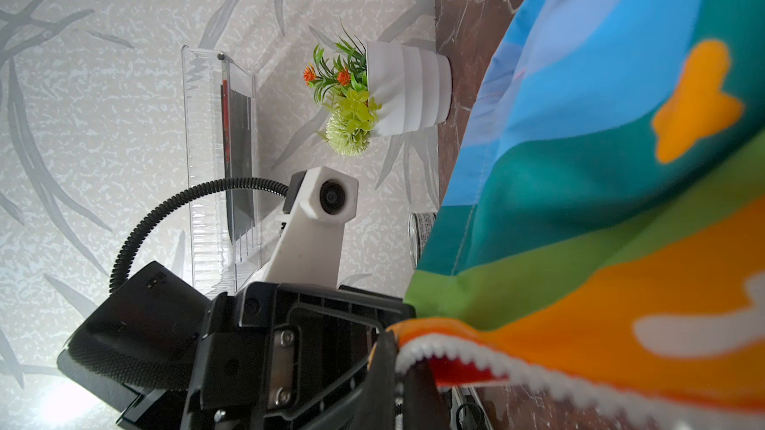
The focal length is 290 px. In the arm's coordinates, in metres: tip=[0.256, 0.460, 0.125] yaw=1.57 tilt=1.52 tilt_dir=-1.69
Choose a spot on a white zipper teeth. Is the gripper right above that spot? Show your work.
White zipper teeth: at (440, 355)
Where the gripper would land: (719, 327)
Error right in the image ≈ 0.014 m, after correcting for the viewing angle (in raw pixels, the point is left of the landing spot)
Error up in the image ≈ 0.011 m, after correcting for the viewing angle (in raw pixels, the point is below the landing spot)
Image right, in the arm's axes = (cos(yaw), sin(yaw)) = (cos(1.57), sin(1.57)) = (0.001, 1.000)
Image up, in the arm's axes = (-sin(yaw), cos(yaw)) = (-1.000, 0.001)
Move = error right · image right + error up · image up = 0.014 · (0.001, 1.000) + 0.011 · (-1.000, 0.001) = (-0.011, 0.014) m
Goal = tip + move = (0.256, 0.460) + (-0.011, 0.014) = (0.245, 0.474) m
Distance to move = √((-0.011)² + 0.014²) = 0.018 m
Lined up (within 0.02 m)? 0.018 < 0.02, so yes
